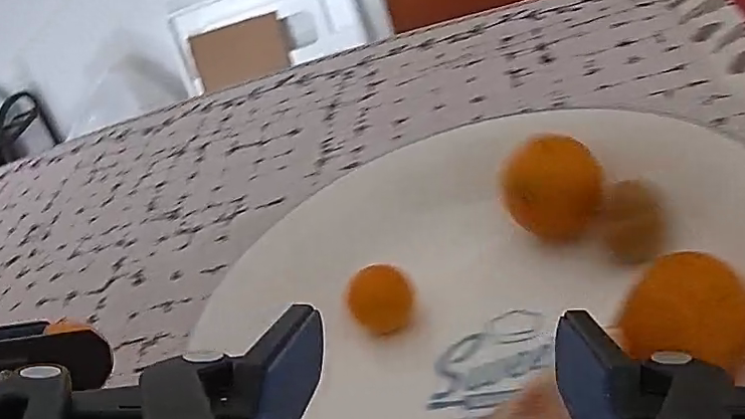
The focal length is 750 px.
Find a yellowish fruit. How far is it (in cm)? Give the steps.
Pixel: (376, 294)
Edges: (380, 264), (380, 336)
Span in pixels = 336 − 264 = 72 px
Physical span ≈ 2.6 cm
Depth = focal length × physical span ÷ span in pixels = 750 × 2.6 ÷ 72 = 27.1 cm
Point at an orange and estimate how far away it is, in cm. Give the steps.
Pixel: (550, 176)
Edges: (510, 157), (596, 215)
Span in pixels = √((596 − 510)² + (215 − 157)²) = 104 px
Physical span ≈ 3.8 cm
Depth = focal length × physical span ÷ span in pixels = 750 × 3.8 ÷ 104 = 27.4 cm
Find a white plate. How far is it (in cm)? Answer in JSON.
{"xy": [421, 208], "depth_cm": 29.9}
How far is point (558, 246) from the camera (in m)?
0.275
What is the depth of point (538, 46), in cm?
43.7
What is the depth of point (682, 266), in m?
0.197
